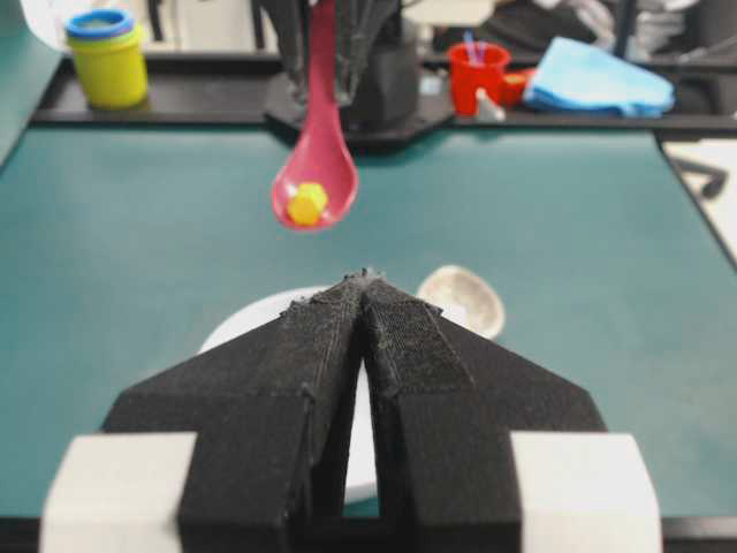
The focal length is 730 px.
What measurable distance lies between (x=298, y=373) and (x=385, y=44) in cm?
67.7

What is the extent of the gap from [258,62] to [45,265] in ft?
1.436

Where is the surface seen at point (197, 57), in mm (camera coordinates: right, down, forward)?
(-192, -261, 892)

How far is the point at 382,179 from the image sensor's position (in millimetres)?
676

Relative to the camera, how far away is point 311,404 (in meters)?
0.064

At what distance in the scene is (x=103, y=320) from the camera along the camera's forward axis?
516 millimetres

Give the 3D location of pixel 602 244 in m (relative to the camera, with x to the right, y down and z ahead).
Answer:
(0.201, -0.022, 0.595)

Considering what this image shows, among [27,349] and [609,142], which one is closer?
[27,349]

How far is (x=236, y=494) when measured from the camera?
0.054 metres

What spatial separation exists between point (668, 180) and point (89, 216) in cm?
51.7

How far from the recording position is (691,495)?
407 millimetres

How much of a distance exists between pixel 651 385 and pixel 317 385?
45.5 centimetres

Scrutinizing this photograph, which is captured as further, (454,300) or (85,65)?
(85,65)

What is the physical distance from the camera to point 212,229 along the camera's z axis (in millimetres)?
606

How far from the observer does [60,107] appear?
0.775 m

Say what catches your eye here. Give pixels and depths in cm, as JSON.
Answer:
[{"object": "red cup", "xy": [478, 72], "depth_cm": 78.3}, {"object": "blue cloth", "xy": [593, 78], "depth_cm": 84.8}, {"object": "blue lid", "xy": [82, 28], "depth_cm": 75.2}]

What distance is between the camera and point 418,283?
0.548 m
